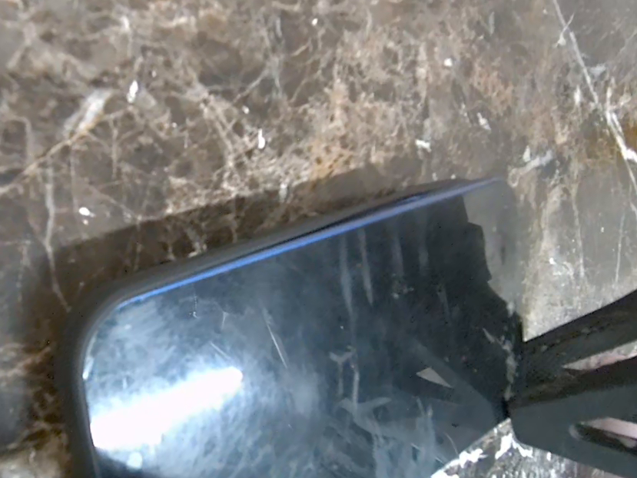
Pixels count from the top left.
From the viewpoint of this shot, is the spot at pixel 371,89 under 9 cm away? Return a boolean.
False
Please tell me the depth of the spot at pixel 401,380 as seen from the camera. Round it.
Around 14 cm
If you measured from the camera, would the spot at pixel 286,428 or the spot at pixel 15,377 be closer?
The spot at pixel 15,377
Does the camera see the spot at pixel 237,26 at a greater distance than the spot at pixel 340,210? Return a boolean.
False
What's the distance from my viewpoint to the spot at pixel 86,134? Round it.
Around 9 cm
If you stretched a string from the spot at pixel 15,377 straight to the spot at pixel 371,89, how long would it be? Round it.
Around 12 cm
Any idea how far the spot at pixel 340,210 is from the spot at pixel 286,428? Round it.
Around 6 cm
